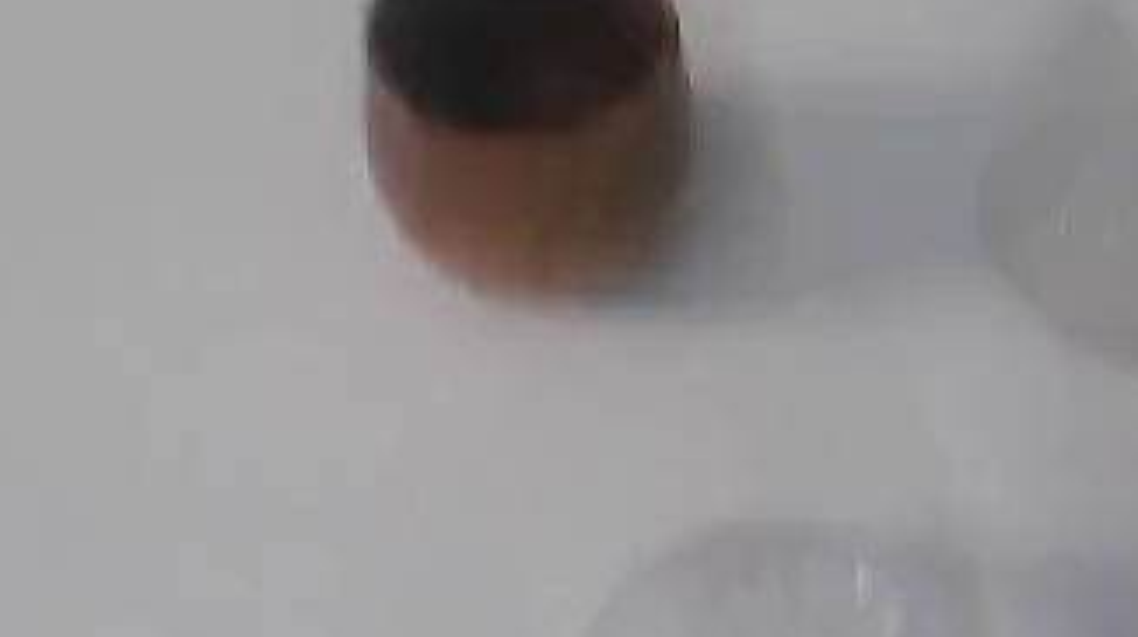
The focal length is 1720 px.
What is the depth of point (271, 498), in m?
0.387
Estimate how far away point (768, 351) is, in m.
0.415
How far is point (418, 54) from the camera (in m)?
0.364
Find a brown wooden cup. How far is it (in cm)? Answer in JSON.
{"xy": [530, 82], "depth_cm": 38.8}
